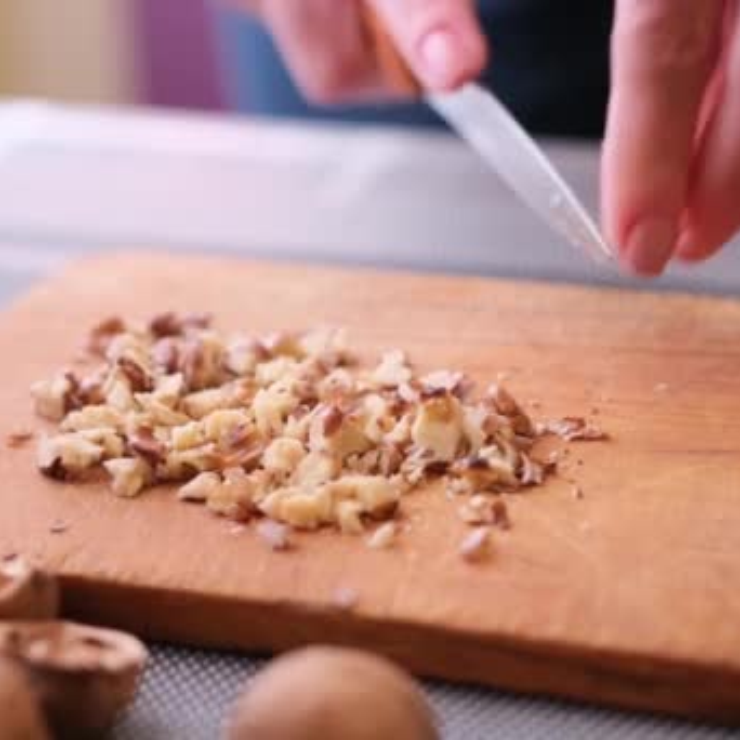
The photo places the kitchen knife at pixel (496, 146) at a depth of 68.4 cm.
